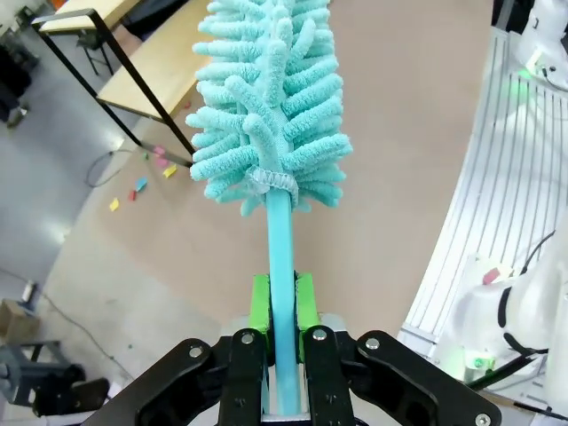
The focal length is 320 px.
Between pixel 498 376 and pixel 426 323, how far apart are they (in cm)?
18.0

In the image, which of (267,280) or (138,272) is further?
(138,272)

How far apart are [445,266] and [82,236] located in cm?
191.7

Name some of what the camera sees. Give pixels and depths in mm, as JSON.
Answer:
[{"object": "turquoise duster", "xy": [271, 98], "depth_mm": 116}]

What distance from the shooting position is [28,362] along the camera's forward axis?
1.076 meters

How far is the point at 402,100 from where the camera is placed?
1.833ft

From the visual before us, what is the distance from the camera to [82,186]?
5.928 feet

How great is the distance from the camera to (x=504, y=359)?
38.8cm

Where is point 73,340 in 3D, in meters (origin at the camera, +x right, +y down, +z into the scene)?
(-1.211, 0.695, 1.459)

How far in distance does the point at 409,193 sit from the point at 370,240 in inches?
4.00

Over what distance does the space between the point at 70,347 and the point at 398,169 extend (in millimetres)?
1883

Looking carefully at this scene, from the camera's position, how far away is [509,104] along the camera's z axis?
680 mm

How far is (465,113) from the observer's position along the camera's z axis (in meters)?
0.528

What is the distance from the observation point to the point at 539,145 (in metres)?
0.625

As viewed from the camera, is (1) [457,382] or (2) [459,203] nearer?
(1) [457,382]

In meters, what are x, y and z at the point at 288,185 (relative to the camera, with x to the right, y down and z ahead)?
(0.001, -0.012, 0.122)

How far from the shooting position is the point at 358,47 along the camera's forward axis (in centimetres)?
62.9

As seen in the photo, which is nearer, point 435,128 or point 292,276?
point 292,276
